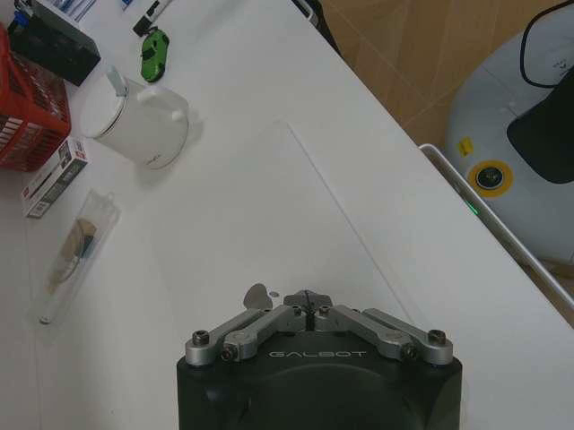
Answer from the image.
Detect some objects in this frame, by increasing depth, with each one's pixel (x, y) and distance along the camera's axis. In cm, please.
1. white mug: [149, 125], 41.1 cm
2. clear plastic case: [98, 215], 50.9 cm
3. green toy car: [154, 47], 51.3 cm
4. red plastic basket: [35, 116], 56.5 cm
5. small white box: [59, 170], 56.5 cm
6. black box: [47, 40], 57.3 cm

